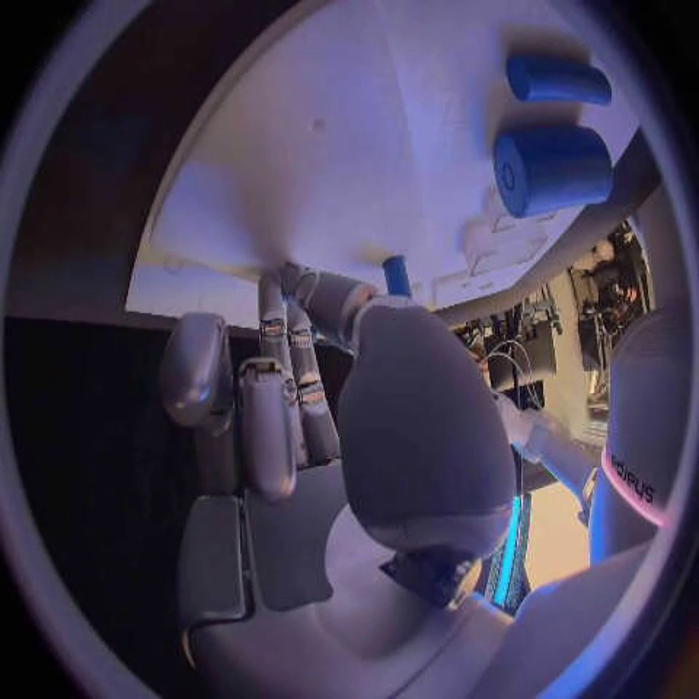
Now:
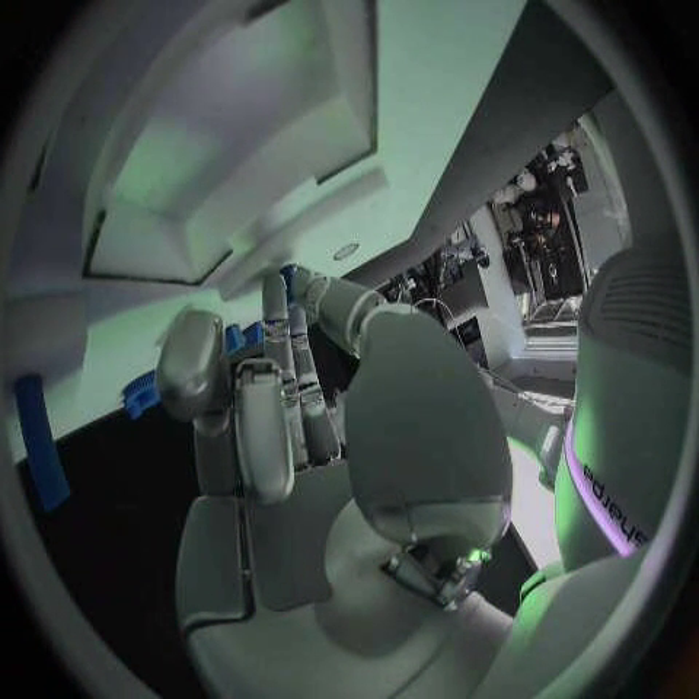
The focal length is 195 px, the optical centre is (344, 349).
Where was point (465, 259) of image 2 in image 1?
[539, 320]
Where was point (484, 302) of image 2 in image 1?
[553, 367]
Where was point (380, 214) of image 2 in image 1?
[507, 272]
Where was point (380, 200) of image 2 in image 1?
[511, 267]
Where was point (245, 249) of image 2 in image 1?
[463, 270]
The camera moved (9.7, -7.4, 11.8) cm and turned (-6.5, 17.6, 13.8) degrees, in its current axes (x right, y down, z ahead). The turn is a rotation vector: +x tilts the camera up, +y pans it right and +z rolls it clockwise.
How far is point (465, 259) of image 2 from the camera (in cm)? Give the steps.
Match in image 1: (539, 320)
Lens distortion: too large to triangulate
Estimated depth ≈ 135.9 cm
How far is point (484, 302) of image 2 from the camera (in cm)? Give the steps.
Match in image 1: (553, 367)
Lens distortion: too large to triangulate
Estimated depth ≈ 126.0 cm
